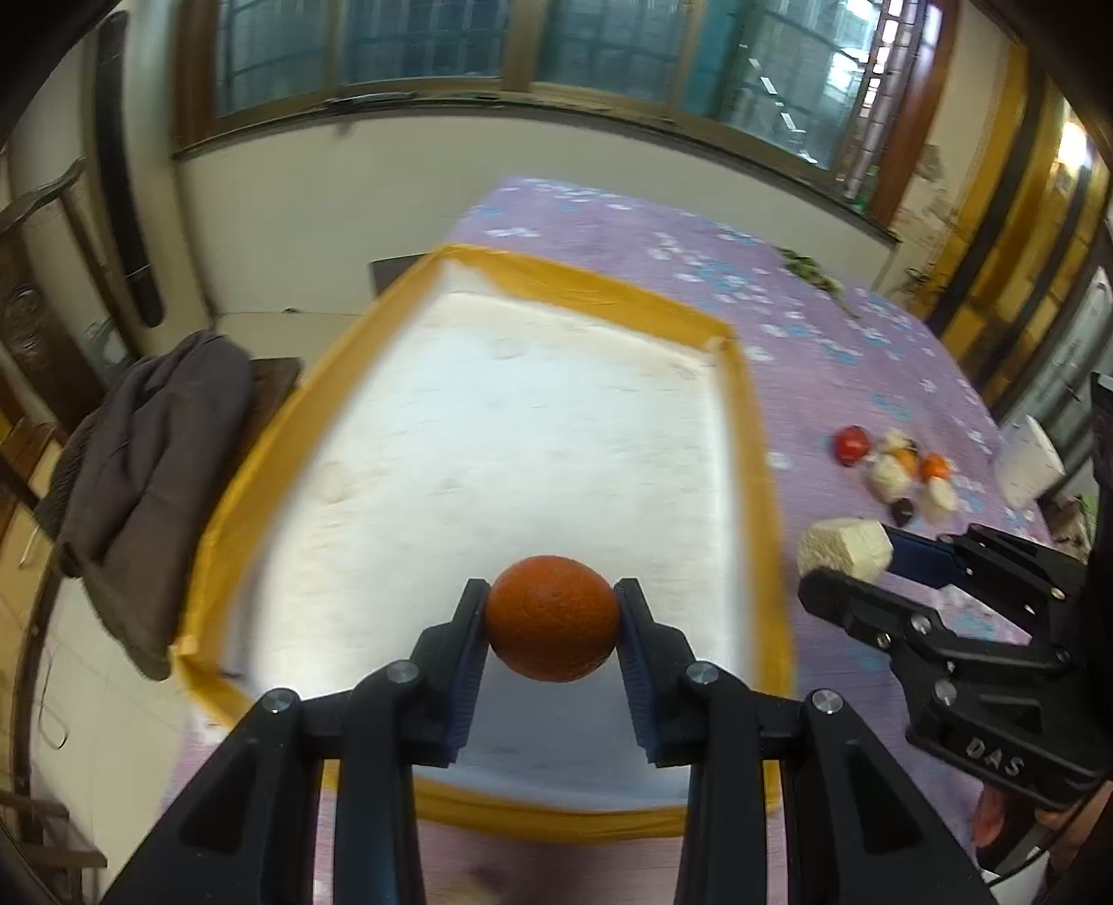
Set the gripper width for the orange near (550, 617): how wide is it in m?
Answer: 0.034 meters.
